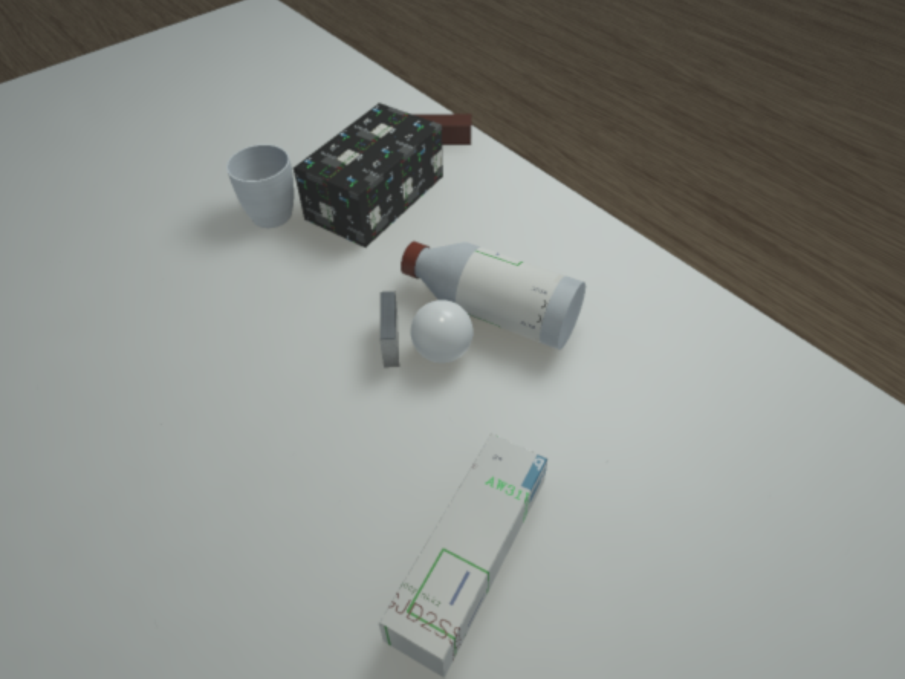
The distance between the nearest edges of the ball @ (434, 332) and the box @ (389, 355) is 1.1 cm.
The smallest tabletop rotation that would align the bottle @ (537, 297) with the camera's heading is 61 deg.
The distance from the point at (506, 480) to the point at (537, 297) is 14.7 cm.
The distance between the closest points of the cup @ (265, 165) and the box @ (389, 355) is 15.6 cm.
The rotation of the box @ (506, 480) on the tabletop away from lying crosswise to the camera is 62 deg.
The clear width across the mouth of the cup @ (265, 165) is 5.5 cm.
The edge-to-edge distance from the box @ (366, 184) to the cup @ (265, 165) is 0.6 cm.
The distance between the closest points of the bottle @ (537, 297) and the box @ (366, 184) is 5.9 cm.
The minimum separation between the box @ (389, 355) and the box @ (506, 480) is 10.6 cm.
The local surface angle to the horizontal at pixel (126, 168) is 0 deg.
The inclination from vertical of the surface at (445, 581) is 90 deg.
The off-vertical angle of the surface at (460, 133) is 1 deg.
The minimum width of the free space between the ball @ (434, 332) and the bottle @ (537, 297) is 0.5 cm.
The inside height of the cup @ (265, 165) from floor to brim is 6.0 cm.
